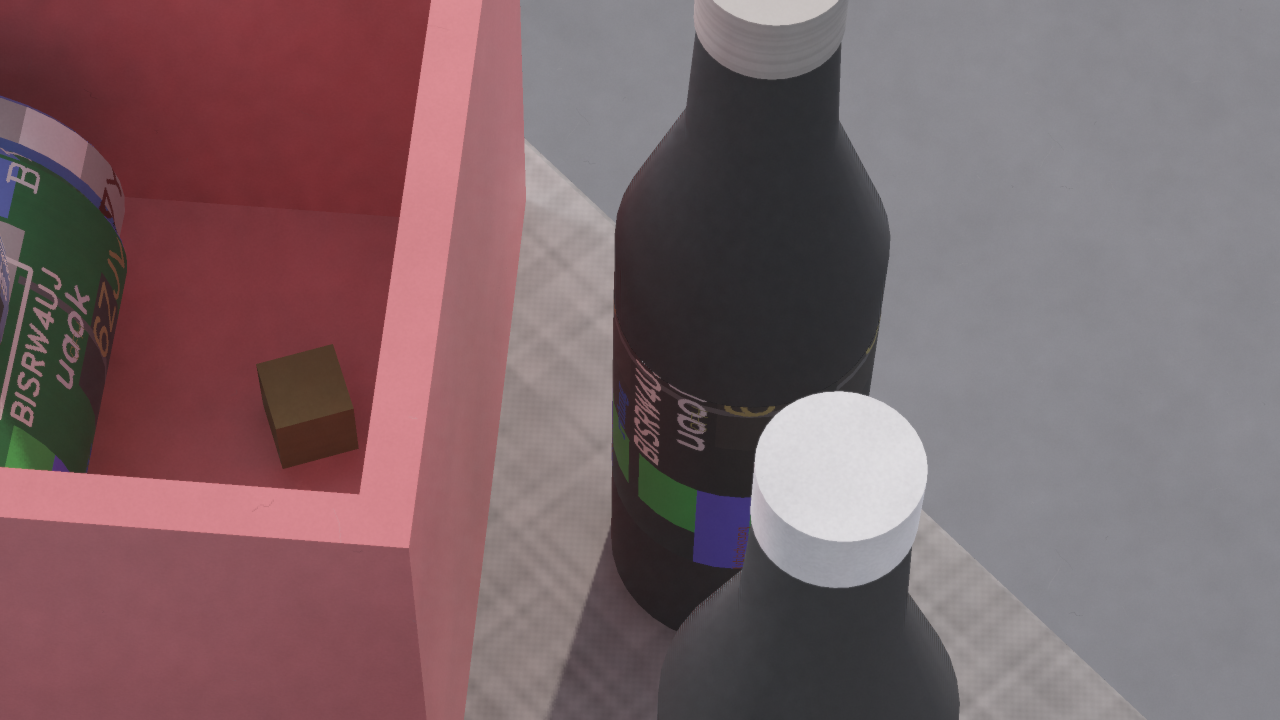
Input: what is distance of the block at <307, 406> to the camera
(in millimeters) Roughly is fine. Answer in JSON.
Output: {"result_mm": 786}
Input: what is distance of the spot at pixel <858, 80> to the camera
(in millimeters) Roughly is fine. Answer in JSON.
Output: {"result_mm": 1927}
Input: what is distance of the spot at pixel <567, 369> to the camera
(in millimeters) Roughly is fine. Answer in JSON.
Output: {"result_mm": 820}
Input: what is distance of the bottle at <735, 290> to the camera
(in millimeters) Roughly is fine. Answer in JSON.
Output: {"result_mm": 651}
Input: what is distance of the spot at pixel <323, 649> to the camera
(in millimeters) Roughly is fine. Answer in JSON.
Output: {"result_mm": 639}
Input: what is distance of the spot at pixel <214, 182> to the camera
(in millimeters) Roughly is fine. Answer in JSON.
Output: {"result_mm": 834}
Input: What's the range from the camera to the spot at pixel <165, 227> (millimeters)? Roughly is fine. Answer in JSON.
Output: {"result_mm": 838}
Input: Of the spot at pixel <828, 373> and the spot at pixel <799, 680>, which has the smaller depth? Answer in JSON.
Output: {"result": "spot at pixel <799, 680>"}
